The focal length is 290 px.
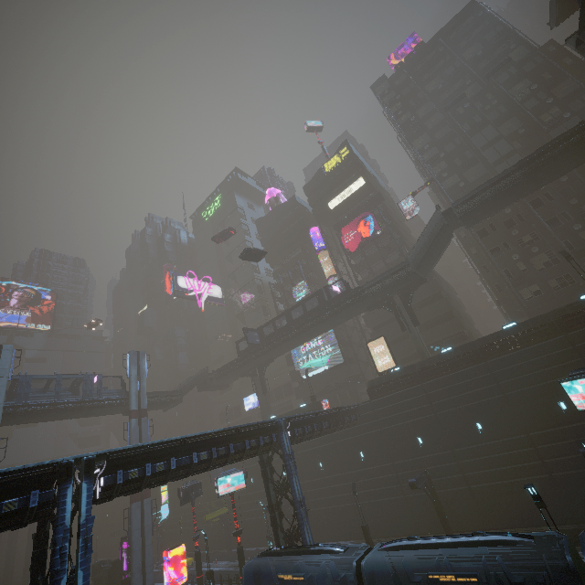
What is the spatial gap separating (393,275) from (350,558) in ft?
90.8

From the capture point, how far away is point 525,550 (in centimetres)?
1953

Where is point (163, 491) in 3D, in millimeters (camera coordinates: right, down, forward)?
(-23256, 35747, 52594)

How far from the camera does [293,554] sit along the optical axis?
1606 centimetres

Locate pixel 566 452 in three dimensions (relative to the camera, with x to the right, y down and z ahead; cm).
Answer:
(2037, 1187, 2177)

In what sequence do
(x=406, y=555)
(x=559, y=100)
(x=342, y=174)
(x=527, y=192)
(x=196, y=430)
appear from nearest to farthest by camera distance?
(x=406, y=555) → (x=527, y=192) → (x=559, y=100) → (x=342, y=174) → (x=196, y=430)

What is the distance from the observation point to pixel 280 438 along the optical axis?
2242cm

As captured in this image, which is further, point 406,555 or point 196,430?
point 196,430

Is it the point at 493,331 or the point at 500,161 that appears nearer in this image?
the point at 500,161

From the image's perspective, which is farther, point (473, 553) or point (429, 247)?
point (429, 247)

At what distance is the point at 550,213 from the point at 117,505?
90102 mm

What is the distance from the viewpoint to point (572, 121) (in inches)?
1318

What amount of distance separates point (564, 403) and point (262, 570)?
2459cm

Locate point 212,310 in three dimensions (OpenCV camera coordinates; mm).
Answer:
(-21824, 4864, 79812)

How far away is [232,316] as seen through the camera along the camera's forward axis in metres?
73.8

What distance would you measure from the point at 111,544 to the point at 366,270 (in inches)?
2986

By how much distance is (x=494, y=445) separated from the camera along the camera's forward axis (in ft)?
80.2

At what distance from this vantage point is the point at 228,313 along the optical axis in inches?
2953

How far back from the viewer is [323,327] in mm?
41469

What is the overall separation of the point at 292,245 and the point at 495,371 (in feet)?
139

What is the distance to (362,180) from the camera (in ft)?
166

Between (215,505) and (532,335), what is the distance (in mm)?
46532

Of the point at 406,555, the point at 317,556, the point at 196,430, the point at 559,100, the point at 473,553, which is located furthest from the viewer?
the point at 196,430
